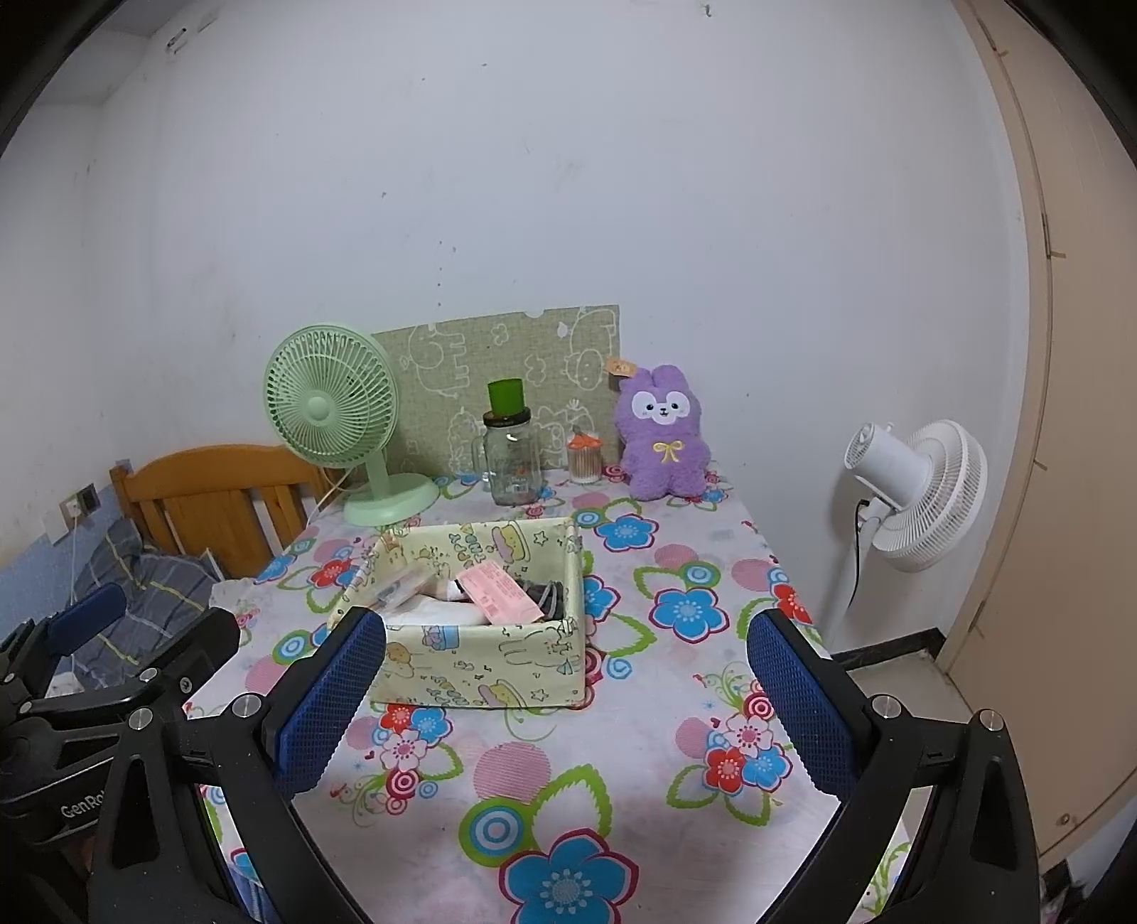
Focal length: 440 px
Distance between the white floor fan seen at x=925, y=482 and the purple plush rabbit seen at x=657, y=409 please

19.4in

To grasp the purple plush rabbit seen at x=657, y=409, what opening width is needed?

4.7in

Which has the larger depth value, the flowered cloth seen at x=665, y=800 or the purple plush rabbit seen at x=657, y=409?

the purple plush rabbit

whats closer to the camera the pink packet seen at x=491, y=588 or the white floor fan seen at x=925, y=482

the pink packet

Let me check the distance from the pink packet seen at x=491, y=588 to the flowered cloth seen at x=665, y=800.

8.9in

